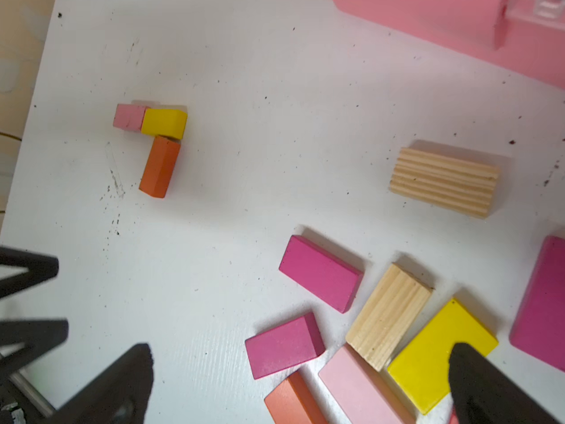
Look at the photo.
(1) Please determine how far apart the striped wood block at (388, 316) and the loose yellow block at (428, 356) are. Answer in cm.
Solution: around 3 cm
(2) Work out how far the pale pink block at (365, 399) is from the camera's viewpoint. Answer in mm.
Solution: around 194 mm
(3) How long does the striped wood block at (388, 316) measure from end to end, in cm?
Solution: around 6 cm
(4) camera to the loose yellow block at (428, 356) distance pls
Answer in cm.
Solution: around 18 cm
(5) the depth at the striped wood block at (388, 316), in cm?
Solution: around 19 cm
